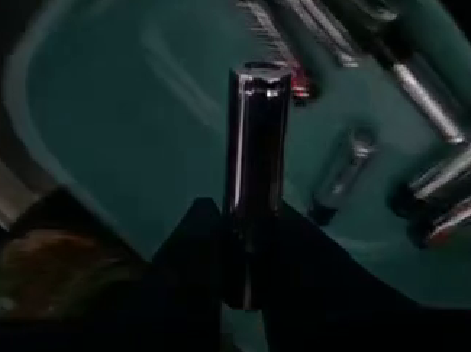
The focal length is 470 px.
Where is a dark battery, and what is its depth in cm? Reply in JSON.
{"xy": [255, 145], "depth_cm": 7.8}
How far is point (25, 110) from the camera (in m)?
0.130
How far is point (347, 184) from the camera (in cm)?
17.3
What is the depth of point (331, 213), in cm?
18.3
